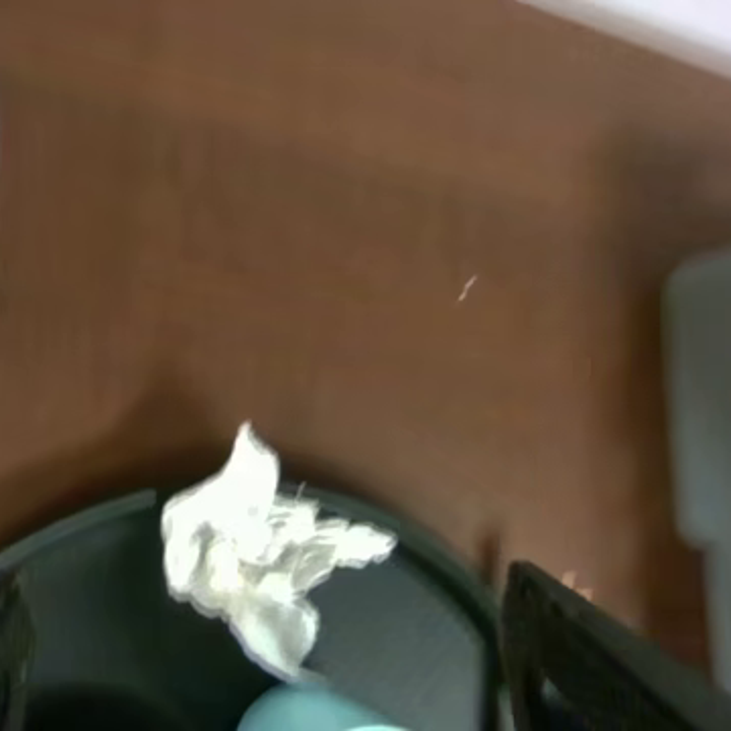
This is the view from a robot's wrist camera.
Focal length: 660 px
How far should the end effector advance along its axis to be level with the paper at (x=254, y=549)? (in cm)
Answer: Looks like 16 centimetres.
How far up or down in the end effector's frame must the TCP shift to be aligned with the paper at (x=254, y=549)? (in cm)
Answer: It's 13 centimetres down in the gripper's frame.
